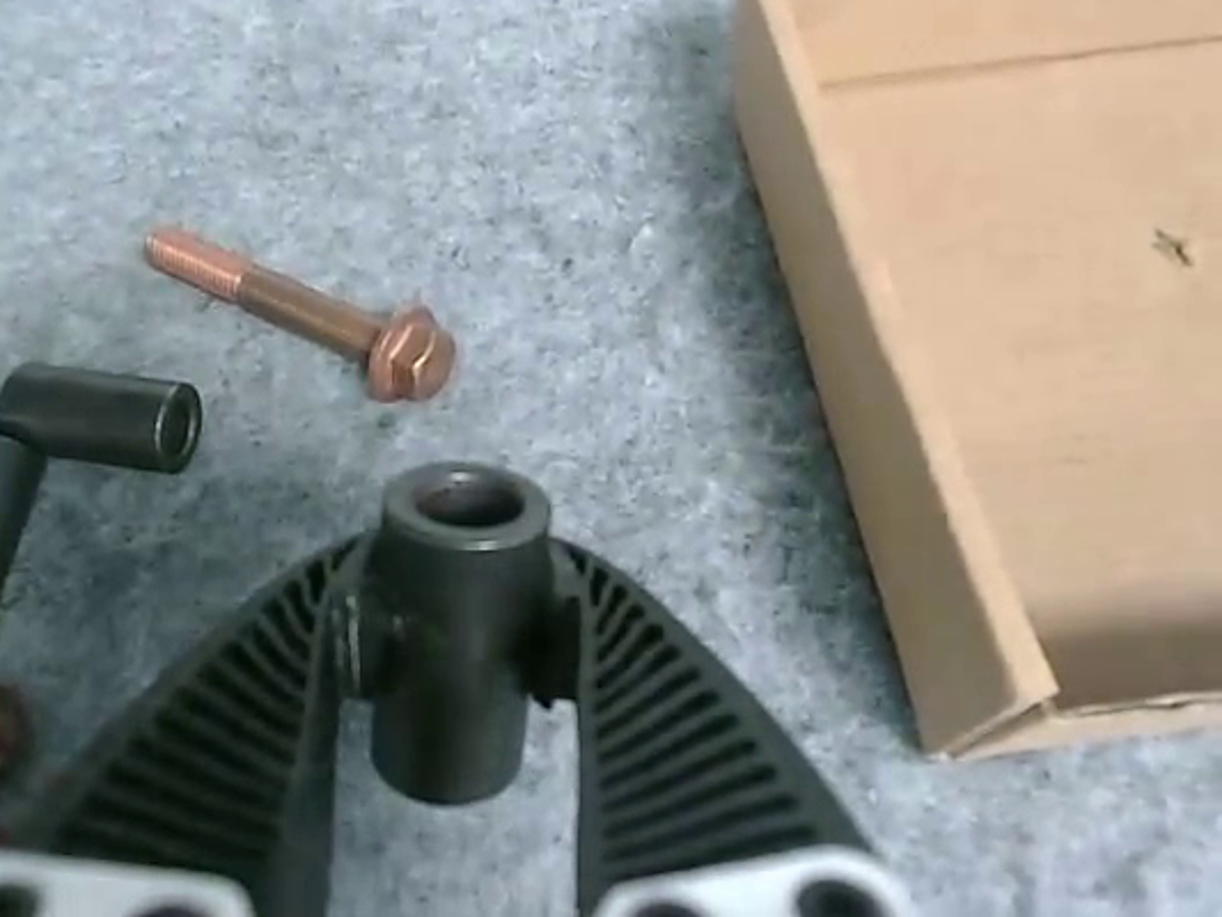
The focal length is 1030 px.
Check whether the sleeve measures more than 48 mm from side to side. Write 1 for yes and 0 for no. Answer: 0
